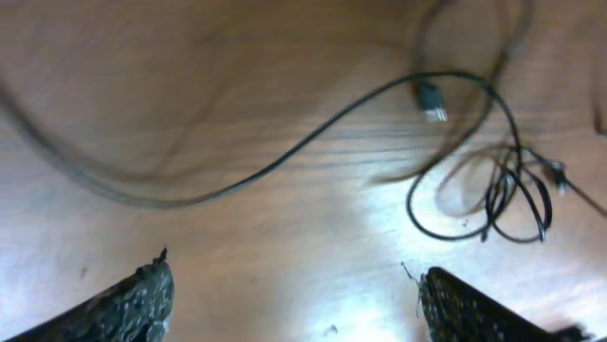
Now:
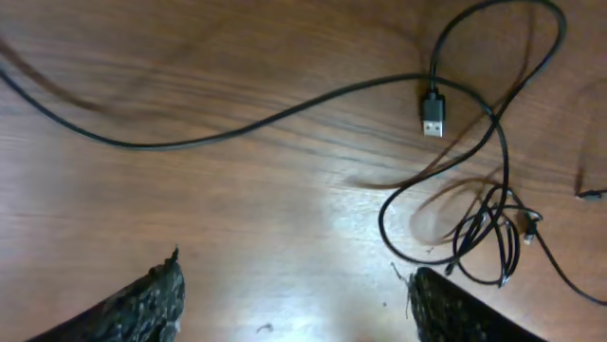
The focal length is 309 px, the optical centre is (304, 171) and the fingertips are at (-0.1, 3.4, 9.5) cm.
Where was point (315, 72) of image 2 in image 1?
[320, 98]
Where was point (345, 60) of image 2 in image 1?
[343, 80]
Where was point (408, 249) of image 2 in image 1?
[442, 228]
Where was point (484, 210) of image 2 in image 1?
[505, 173]
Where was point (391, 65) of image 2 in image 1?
[384, 73]
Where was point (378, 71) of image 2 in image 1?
[375, 81]
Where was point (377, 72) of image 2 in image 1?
[373, 82]
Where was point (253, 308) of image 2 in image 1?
[316, 314]
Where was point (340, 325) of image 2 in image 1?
[399, 313]
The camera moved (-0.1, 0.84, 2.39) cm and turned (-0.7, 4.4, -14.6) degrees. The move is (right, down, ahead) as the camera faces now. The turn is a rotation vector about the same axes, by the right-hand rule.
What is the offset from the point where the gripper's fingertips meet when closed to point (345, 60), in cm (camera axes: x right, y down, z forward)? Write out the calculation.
Match in image 1: (343, 80)
Lens distortion: small
With the camera's turn undone = (343, 80) rotated by (0.7, -4.4, 14.6) degrees = (341, 87)
Parallax in y = 87 - 60 = 27 px
Pixels from centre = 87 - 171 = -84 px
Depth = (focal length * move down - pixels from centre * move ahead) / parallax = (309 * 0.84 - (-84) * 2.39) / 27 = (259.56 - (-200.76)) / 27 = 460.32 / 27 = 17.0 cm
Right of the camera = (x - centre x) * depth / focal length = (345 - 304) * 17.0 / 309 = 2.3 cm
Down from the camera = (y - centre y) * depth / focal length = (60 - 171) * 17.0 / 309 = -6.1 cm
From the fingertips = (right, down, depth) - fingertips = (2.3, -6.1, 17.0) - (-0.1, 3.4, 9.5) = (2.4, -9.5, 7.5) cm
Between the fingers? no
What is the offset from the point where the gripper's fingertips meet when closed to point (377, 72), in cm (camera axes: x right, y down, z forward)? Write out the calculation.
Match in image 1: (373, 82)
Lens distortion: small
With the camera's turn undone = (373, 82) rotated by (0.7, -4.4, 14.6) degrees = (369, 96)
Parallax in y = 96 - 72 = 24 px
Pixels from centre = 96 - 171 = -75 px
Depth = (focal length * move down - pixels from centre * move ahead) / parallax = (309 * 0.84 - (-75) * 2.39) / 24 = (259.56 - (-179.25)) / 24 = 438.81 / 24 = 18.3 cm
Right of the camera = (x - centre x) * depth / focal length = (377 - 304) * 18.3 / 309 = 4.3 cm
Down from the camera = (y - centre y) * depth / focal length = (72 - 171) * 18.3 / 309 = -5.9 cm
From the fingertips = (right, down, depth) - fingertips = (4.3, -5.9, 18.3) - (-0.1, 3.4, 9.5) = (4.4, -9.3, 8.8) cm
Between the fingers? no
